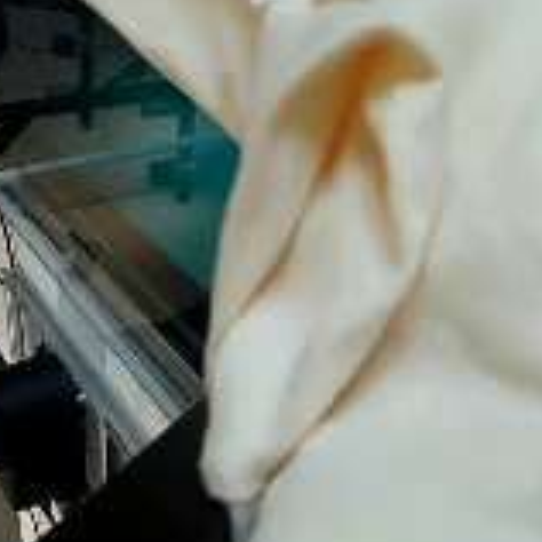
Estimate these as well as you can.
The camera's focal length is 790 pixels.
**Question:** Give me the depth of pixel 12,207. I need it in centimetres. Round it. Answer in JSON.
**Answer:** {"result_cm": 80}

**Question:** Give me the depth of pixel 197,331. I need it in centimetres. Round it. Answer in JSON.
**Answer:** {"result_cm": 58}

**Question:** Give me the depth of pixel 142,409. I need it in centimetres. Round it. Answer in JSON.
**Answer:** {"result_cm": 65}

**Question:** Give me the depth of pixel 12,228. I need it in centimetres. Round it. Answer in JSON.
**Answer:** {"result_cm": 81}

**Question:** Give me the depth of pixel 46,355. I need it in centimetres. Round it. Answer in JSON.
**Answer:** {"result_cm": 78}

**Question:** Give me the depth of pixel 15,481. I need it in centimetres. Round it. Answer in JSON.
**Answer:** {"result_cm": 73}

